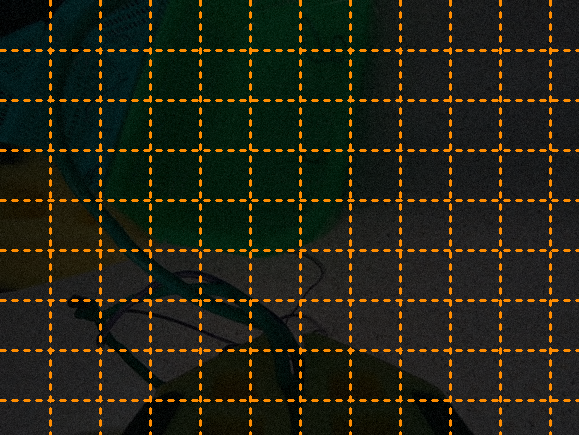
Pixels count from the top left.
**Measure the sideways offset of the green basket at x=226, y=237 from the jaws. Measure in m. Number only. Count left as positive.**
0.054

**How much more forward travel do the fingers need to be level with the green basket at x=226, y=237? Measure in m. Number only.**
0.180

